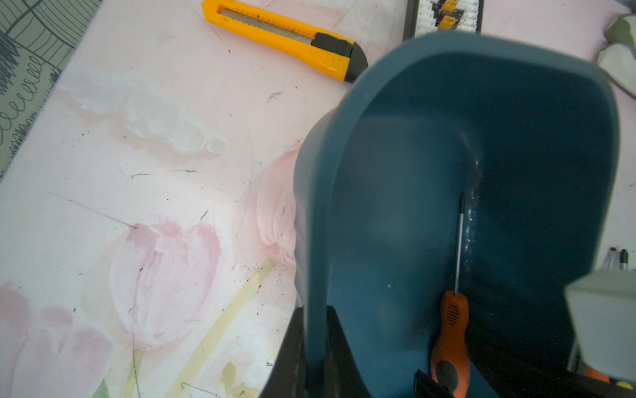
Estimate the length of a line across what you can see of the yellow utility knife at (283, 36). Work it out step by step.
Physical span ≈ 2.8 cm
Endpoints: (278, 49), (291, 19)
Span in pixels = √((291 - 278)² + (49 - 19)²) = 33 px
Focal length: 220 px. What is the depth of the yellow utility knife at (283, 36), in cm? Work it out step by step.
Distance = focal length · physical span / span in pixels = 220 · 2.8 / 33 = 18.7 cm
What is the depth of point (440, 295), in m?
0.17
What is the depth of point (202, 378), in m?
0.18
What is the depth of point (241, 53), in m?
0.21
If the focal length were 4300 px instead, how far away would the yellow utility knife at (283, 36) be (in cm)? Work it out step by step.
Distance = focal length · physical span / span in pixels = 4300 · 2.8 / 33 = 364.8 cm
